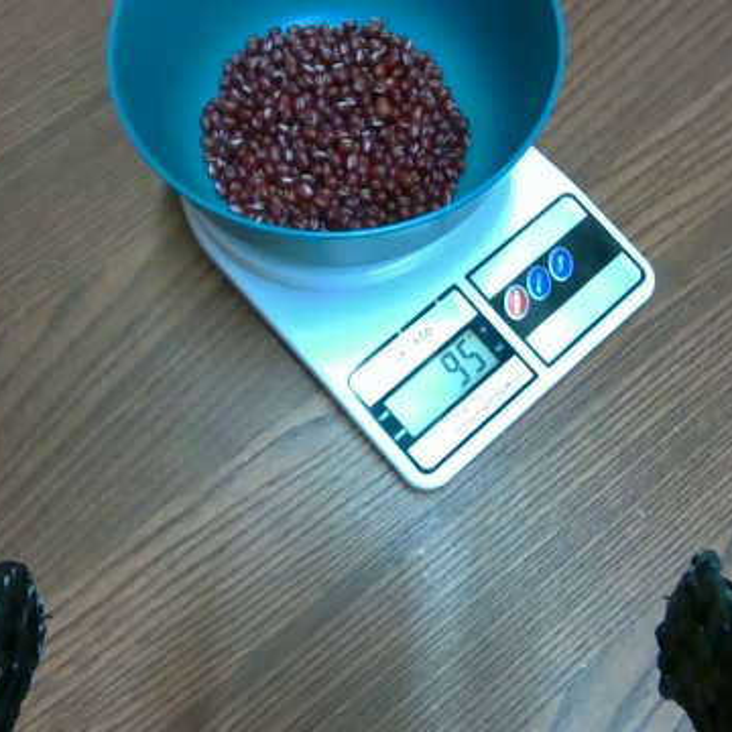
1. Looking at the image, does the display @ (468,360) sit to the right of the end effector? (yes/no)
Yes
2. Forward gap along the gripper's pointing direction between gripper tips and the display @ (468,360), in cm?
Approx. 19.1 cm
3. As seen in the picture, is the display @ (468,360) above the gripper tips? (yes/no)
Yes
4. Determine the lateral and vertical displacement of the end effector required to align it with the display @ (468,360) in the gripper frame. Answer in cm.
Right 4.6 cm, down 5.2 cm
